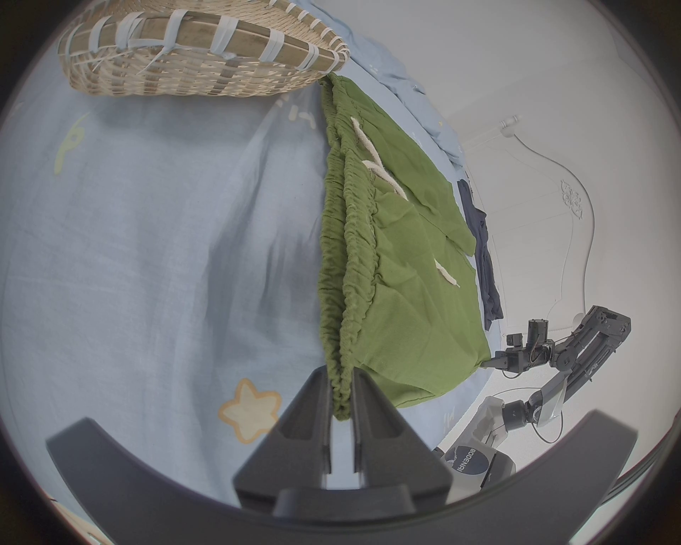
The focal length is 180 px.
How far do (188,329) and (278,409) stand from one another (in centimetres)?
6.7

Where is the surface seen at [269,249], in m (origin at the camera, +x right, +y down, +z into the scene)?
(-0.045, -0.015, 0.111)

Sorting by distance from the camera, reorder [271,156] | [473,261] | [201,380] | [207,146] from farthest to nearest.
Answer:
[473,261] → [271,156] → [207,146] → [201,380]

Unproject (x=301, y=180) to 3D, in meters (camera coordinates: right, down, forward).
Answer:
(-0.031, -0.075, 0.137)

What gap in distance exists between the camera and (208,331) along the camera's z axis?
0.08 m

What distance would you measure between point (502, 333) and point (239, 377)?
1.08m

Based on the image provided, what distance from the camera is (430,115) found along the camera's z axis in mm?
535

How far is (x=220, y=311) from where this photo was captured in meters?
0.09

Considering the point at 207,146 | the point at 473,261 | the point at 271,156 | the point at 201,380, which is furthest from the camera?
the point at 473,261

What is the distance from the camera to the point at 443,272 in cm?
25.3

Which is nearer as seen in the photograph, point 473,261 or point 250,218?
point 250,218

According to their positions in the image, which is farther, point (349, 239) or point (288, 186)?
point (288, 186)

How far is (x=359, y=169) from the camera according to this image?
4.91 inches

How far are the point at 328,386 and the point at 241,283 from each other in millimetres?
70

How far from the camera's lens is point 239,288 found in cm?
9.4

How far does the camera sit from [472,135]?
1002 mm

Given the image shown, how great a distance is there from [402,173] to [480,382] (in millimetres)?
545

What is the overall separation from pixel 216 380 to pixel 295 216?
0.372ft

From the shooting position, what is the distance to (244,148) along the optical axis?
107mm

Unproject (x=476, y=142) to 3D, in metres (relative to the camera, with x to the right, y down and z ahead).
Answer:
(0.954, -0.916, 0.938)

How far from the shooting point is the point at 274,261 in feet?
0.37

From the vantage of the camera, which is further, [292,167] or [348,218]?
[292,167]

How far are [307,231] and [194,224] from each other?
74mm
